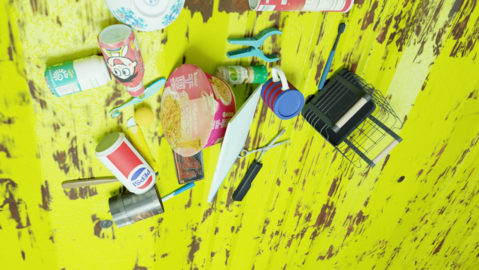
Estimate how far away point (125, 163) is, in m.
0.698
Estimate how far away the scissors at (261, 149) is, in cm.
89.8
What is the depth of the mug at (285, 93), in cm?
78.0
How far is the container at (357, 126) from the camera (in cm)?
87.5
